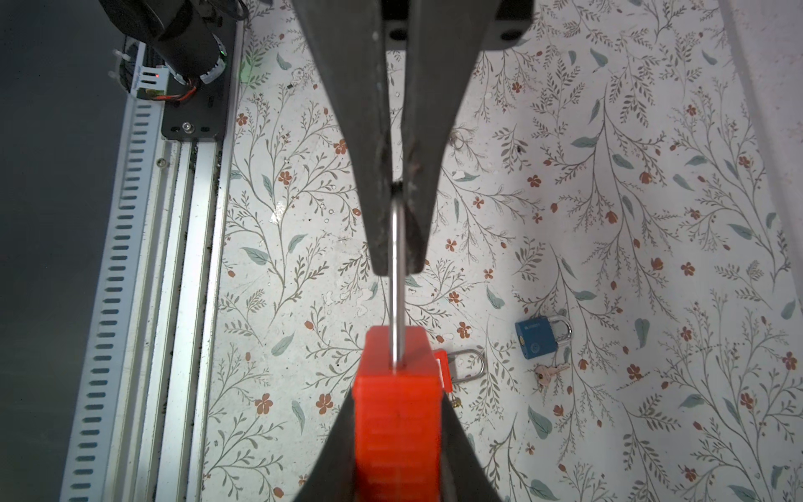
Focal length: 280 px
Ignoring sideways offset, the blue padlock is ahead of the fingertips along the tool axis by 17.5cm.
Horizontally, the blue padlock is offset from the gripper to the right.
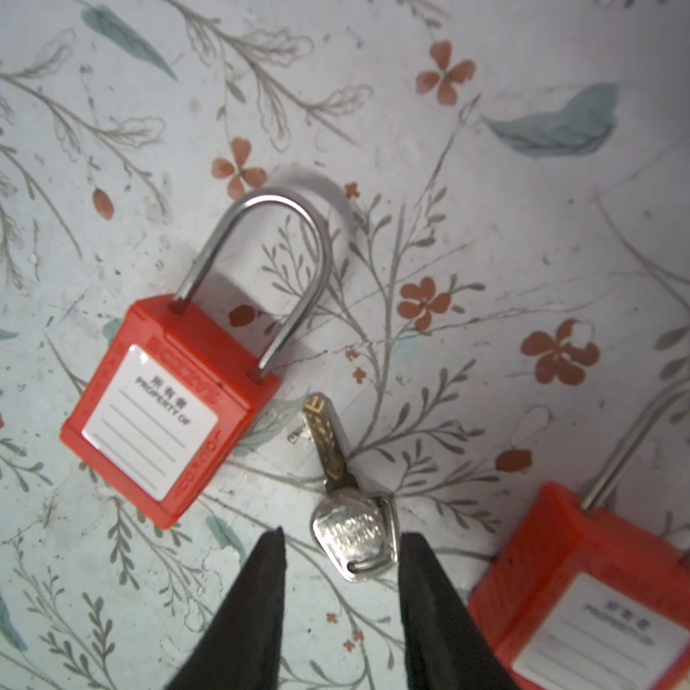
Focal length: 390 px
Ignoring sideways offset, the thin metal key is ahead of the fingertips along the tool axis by 1.7cm.
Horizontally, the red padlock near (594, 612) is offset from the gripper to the right.
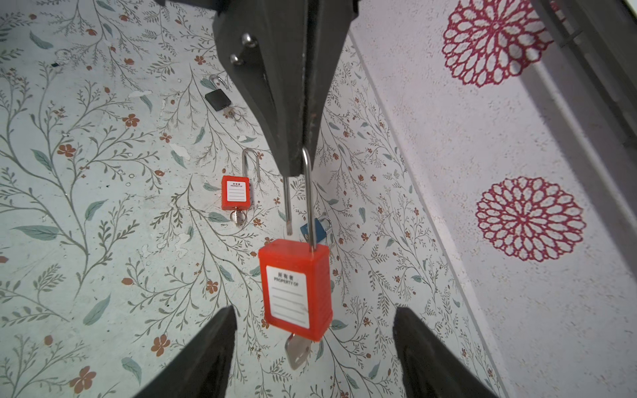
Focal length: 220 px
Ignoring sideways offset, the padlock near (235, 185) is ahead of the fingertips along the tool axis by 24.6cm.
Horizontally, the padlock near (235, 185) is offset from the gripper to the left.
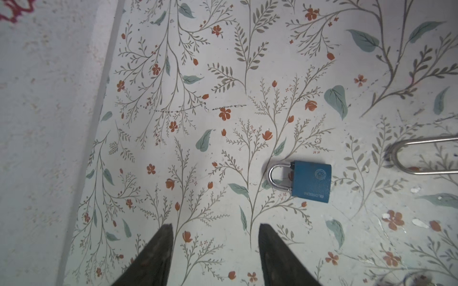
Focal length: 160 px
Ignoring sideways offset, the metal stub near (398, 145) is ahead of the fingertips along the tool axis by 7.3cm.
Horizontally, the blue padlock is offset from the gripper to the right.
